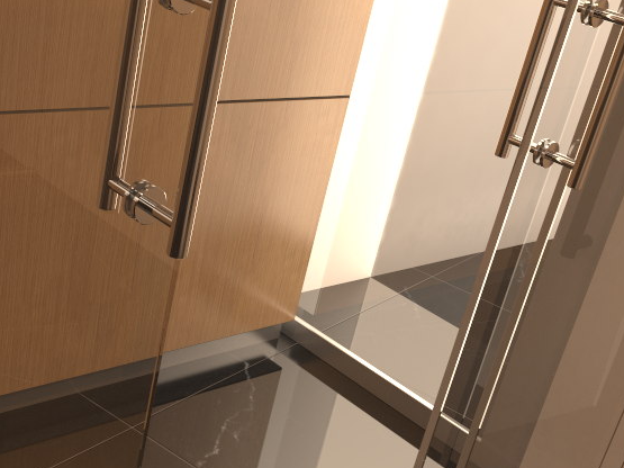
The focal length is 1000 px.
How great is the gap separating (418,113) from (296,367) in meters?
0.97

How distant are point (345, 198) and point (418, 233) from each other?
320 mm

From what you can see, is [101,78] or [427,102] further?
[427,102]

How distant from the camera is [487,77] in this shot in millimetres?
2996

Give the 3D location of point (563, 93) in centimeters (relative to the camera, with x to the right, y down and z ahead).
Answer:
(42, -23, 173)

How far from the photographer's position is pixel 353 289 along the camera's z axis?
11.3ft

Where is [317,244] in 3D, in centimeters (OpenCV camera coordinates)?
(2, 4, 353)

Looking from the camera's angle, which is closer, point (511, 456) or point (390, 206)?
point (511, 456)

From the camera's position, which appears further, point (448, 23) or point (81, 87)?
point (448, 23)

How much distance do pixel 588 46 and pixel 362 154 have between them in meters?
1.65

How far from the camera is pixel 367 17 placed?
125 inches

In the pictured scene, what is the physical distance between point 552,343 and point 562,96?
57 centimetres

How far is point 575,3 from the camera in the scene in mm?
1642

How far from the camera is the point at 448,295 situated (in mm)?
3179

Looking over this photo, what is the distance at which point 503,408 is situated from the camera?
2033mm

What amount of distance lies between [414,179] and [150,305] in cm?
208

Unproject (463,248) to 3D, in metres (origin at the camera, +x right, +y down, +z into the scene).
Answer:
(0.46, 0.04, 3.12)

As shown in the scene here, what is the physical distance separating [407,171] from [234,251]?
61 centimetres

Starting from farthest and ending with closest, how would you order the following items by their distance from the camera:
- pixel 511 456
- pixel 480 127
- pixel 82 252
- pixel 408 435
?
pixel 408 435
pixel 480 127
pixel 511 456
pixel 82 252

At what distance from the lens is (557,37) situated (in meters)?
1.67

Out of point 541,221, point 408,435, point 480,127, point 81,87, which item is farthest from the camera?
point 408,435

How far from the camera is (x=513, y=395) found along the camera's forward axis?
2039 millimetres

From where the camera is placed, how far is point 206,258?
3105 millimetres
